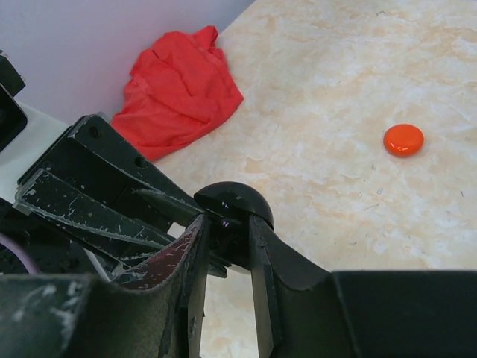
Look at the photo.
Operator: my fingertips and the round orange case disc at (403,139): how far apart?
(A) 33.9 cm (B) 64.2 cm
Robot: A
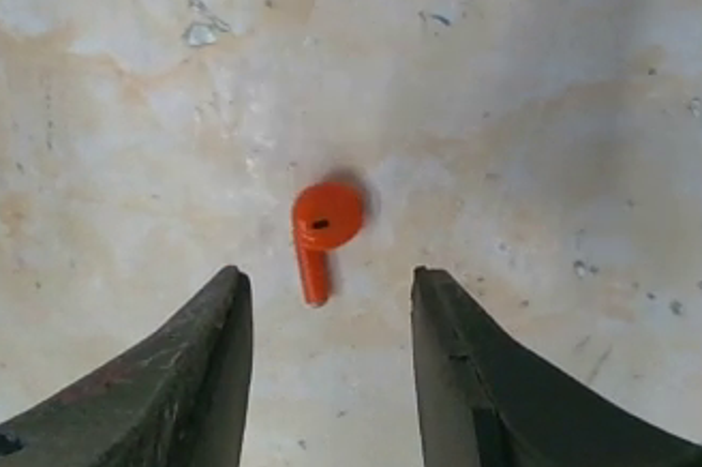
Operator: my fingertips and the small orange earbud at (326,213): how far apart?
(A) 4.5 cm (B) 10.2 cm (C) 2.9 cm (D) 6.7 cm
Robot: A
